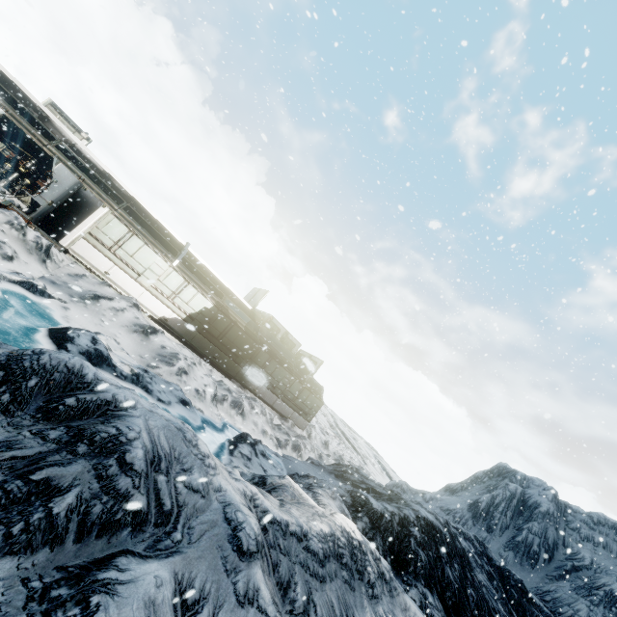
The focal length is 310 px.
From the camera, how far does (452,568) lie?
11.0 metres

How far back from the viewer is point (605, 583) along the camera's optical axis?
744 inches

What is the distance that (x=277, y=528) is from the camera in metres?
3.78

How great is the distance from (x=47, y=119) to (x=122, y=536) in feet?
68.0

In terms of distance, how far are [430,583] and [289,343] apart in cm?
1593

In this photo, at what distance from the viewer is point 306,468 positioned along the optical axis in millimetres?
15688

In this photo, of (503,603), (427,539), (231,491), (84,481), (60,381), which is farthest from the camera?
(503,603)

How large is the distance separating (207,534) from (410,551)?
988 cm

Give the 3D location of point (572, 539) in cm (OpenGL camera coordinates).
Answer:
(2051, -1796, -2400)

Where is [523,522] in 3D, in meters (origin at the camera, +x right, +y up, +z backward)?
(17.18, -17.10, -24.70)

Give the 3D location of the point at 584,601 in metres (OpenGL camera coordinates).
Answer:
(16.38, -17.35, -18.30)

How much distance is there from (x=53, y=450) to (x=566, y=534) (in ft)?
117

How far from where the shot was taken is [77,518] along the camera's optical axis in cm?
222

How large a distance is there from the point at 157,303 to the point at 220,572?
1609 cm

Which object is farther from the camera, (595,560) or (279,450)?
(595,560)

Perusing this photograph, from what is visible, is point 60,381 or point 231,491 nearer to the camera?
point 60,381

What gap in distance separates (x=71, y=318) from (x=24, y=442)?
9.17m

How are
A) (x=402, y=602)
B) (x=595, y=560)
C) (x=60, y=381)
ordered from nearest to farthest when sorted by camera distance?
(x=60, y=381)
(x=402, y=602)
(x=595, y=560)

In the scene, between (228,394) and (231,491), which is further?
(228,394)

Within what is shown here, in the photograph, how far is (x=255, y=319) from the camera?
2225 centimetres

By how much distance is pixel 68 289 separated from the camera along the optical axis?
11289 mm

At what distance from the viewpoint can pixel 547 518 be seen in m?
24.7

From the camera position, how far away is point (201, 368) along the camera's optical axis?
16.1m
